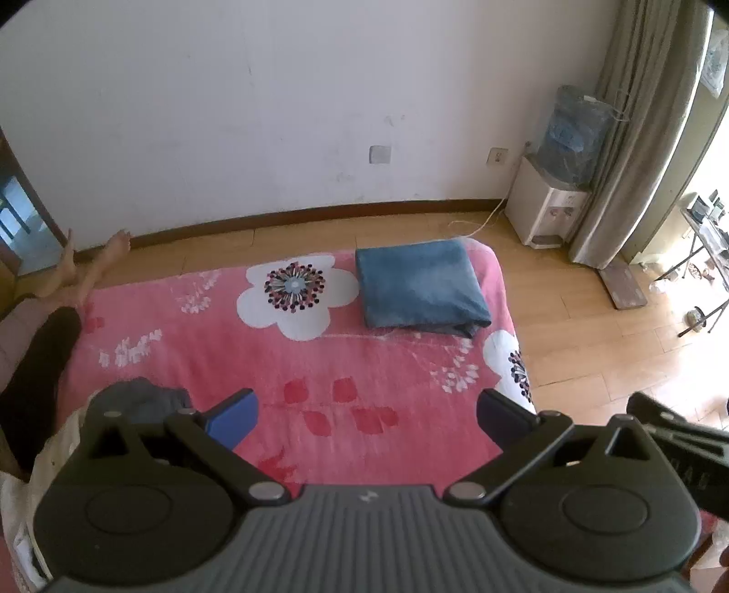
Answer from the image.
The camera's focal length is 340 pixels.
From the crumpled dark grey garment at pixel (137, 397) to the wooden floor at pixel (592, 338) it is one thousand five hundred twenty-nine millimetres.
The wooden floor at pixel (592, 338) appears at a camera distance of one thousand two hundred twenty-one millimetres.
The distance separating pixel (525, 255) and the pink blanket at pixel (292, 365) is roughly one thousand two hundred sixty-three millimetres.
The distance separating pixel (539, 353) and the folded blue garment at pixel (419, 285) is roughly seven hundred eighty-five millimetres.
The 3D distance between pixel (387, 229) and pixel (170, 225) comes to one thousand eighty-eight millimetres.
